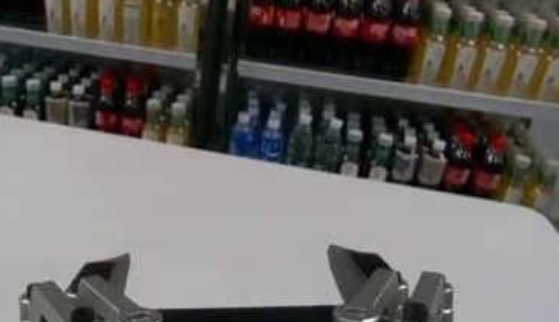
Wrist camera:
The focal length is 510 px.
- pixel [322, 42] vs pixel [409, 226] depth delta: 0.747 m
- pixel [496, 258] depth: 0.515 m
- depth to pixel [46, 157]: 0.546 m
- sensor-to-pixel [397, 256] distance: 0.489 m
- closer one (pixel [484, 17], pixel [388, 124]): pixel [484, 17]
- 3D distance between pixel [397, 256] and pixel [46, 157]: 0.386 m
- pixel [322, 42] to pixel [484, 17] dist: 0.386 m
